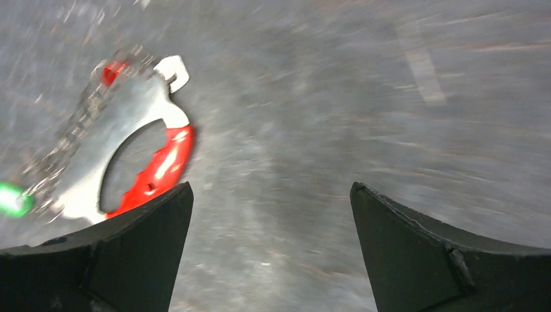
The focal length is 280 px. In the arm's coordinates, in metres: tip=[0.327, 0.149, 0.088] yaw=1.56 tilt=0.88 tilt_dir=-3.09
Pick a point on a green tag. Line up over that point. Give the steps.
Green tag: at (16, 203)
Going straight down, the gripper lands at: (279, 177)
Gap right in the image: about -0.237 m
Gap up in the image: about -0.026 m
Image right, in the arm's axes = (cos(yaw), sin(yaw)) = (cos(1.56), sin(1.56)) = (0.011, 1.000)
Image up, in the arm's axes = (-sin(yaw), cos(yaw)) = (-1.000, 0.011)
Move = gap right * image right + gap up * image up = -0.237 * (0.011, 1.000) + (-0.026) * (-1.000, 0.011) = (0.023, -0.237) m
Goal = tip + move = (0.327, 0.149) + (0.023, -0.237) = (0.350, -0.088) m
Length of the move = sqrt(0.023^2 + (-0.237)^2) = 0.238 m
Already lined up (within 0.02 m)? 0.238 >= 0.02, so no
